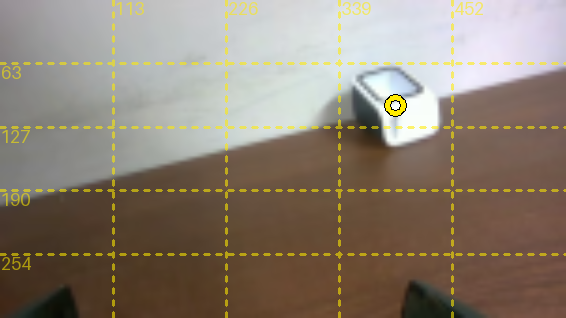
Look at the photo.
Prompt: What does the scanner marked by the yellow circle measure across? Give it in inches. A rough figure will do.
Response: 5

